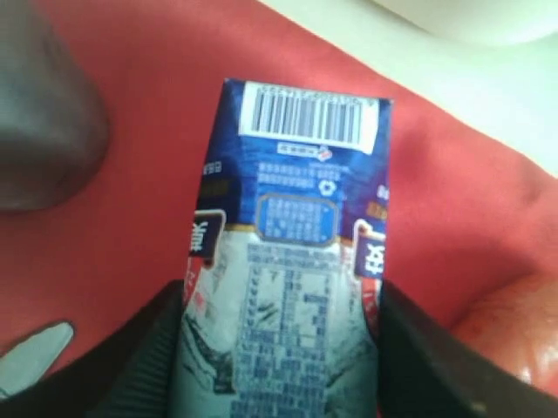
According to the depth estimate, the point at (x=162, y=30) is 160mm from the camera.
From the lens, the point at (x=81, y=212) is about 151mm away.
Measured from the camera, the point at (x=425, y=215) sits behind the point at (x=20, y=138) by 50mm.
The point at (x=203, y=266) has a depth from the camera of 95mm.
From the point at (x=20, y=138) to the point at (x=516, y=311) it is 141mm.
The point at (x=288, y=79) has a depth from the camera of 157mm.
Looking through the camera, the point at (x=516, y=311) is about 129mm away.
